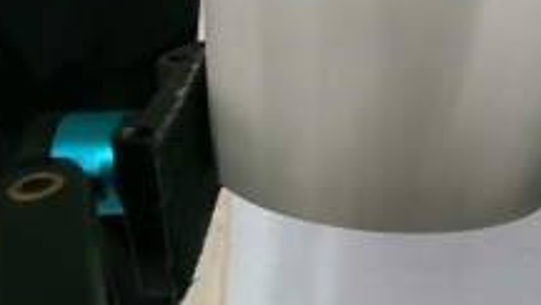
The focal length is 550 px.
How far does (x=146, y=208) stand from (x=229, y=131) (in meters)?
0.017

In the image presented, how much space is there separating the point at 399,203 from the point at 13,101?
0.322 metres

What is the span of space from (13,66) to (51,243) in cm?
31.1

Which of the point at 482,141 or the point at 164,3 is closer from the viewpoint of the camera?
the point at 482,141

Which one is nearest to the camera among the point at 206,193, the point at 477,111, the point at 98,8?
the point at 477,111

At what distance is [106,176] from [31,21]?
0.289m

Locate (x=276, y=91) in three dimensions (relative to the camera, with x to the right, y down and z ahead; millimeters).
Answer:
(1, -9, 77)

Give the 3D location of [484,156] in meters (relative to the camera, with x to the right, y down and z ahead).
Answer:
(0.030, 0.001, 0.075)

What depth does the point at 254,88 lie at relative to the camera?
3.14 inches

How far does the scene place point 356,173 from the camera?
76 millimetres

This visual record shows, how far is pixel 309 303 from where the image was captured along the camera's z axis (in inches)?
7.26

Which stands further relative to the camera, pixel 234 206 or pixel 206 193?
pixel 234 206

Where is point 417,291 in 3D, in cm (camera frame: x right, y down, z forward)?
(4.8, 4.6, 17.8)

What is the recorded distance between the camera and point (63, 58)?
0.343 metres

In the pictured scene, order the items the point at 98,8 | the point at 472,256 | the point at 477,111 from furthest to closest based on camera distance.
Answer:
the point at 98,8
the point at 472,256
the point at 477,111

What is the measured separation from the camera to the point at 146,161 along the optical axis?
76 millimetres

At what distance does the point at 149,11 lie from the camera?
1.100ft

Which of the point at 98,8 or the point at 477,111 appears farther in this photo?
the point at 98,8

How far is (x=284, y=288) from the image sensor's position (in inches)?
7.30

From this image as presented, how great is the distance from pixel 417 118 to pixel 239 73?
2.7cm

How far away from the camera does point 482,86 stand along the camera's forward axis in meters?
0.071

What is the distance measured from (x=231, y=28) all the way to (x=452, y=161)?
1.47 inches

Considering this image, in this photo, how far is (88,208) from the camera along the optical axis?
0.228ft
